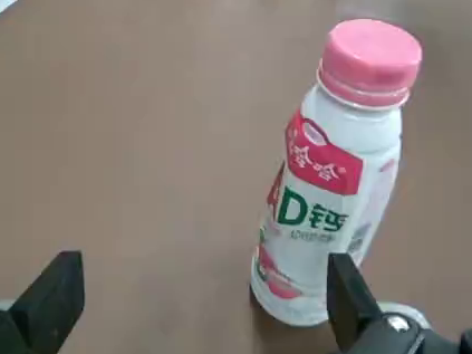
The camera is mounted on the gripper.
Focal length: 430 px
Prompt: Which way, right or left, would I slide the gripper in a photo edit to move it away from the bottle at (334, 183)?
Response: left

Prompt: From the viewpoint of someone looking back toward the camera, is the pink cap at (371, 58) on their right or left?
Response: left

